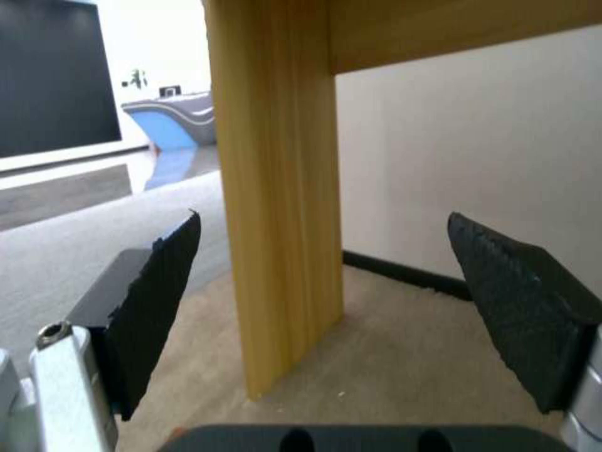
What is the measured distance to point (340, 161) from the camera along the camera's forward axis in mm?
1341

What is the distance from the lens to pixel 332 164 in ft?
3.276

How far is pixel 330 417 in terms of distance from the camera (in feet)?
2.492

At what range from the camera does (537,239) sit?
0.902 meters
